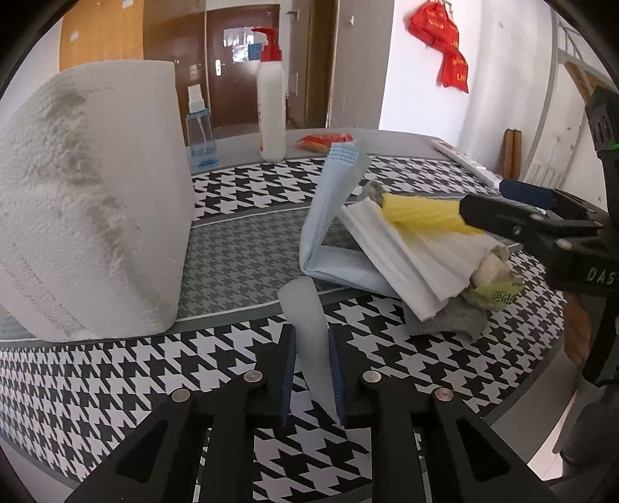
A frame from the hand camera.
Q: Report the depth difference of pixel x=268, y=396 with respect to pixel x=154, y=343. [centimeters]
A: Around -6.1cm
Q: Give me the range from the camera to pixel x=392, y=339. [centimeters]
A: Around 14.4cm
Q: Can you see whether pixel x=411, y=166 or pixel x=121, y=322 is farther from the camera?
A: Pixel x=411, y=166
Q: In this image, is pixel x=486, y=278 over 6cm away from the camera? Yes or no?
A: Yes
